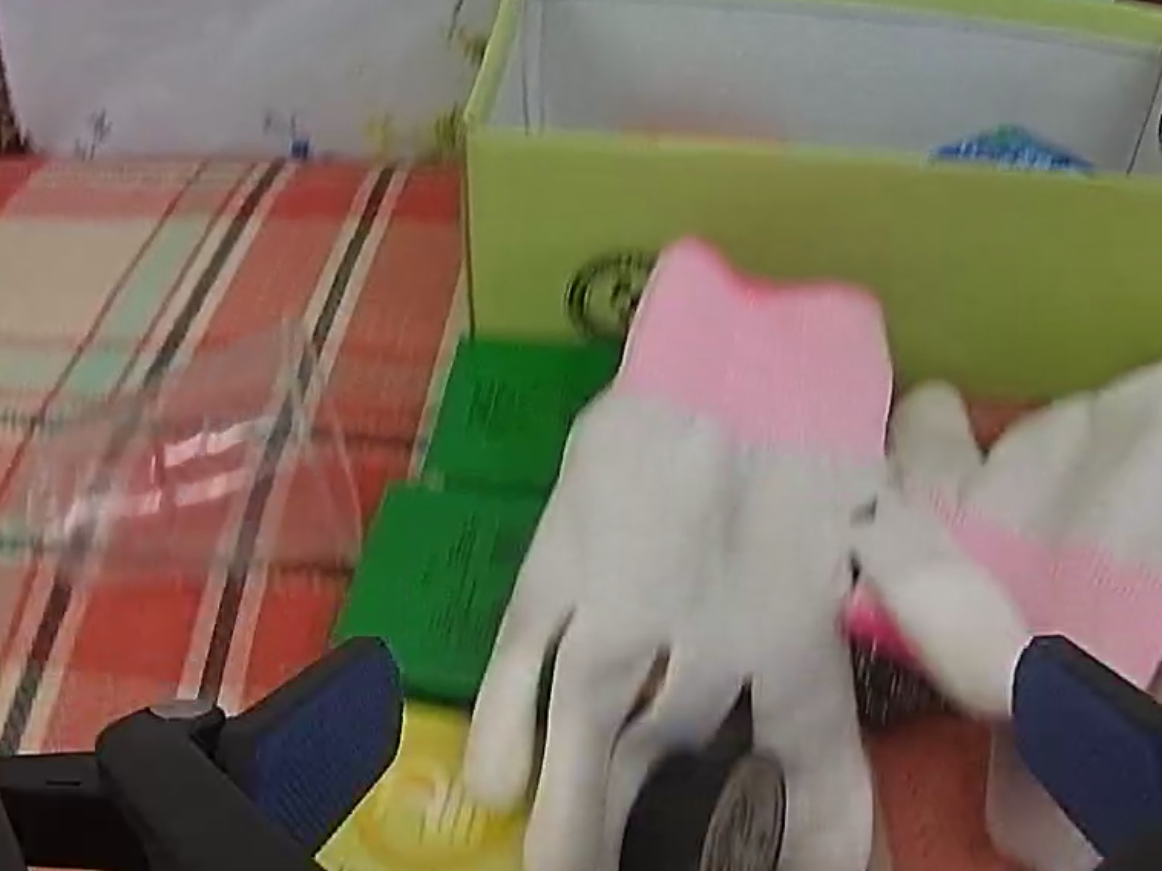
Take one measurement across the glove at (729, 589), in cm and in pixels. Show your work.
Physical size ≈ 7.1 cm
Opposite edges: (517, 581), (844, 594)
Size in the image = √((844 - 517)² + (594 - 581)²) = 327 px
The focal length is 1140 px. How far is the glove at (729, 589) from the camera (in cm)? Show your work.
Distance = focal length × physical size / size in the image = 1140 × 7.1 / 327 = 24.8 cm
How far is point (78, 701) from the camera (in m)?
0.245
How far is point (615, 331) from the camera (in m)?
0.342
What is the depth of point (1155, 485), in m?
0.268
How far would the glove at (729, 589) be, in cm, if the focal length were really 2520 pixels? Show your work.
Distance = focal length × physical size / size in the image = 2520 × 7.1 / 327 = 54.7 cm
